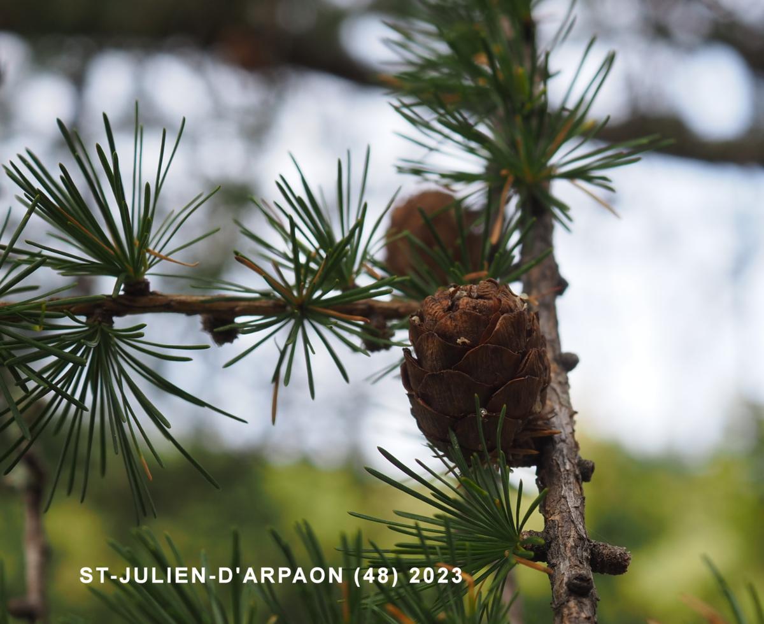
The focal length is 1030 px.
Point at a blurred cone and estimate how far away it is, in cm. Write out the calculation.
Position in the image: (424, 234)
Opposite edges: (386, 245), (476, 218)
Size in pixels = √((476 − 386)² + (245 − 218)²) = 94 px
Real size ≈ 1.9 cm
Depth = focal length × real size / size in pixels = 1030 × 1.9 / 94 = 20.8 cm
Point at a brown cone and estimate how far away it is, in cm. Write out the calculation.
Position in the image: (477, 367)
Opposite edges: (454, 286), (511, 463)
Size in pixels = √((511 − 454)² + (463 − 286)²) = 186 px
Real size ≈ 2.7 cm
Depth = focal length × real size / size in pixels = 1030 × 2.7 / 186 = 15.0 cm
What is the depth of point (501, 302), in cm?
15.2
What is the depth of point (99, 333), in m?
0.15
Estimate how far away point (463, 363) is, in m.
0.15
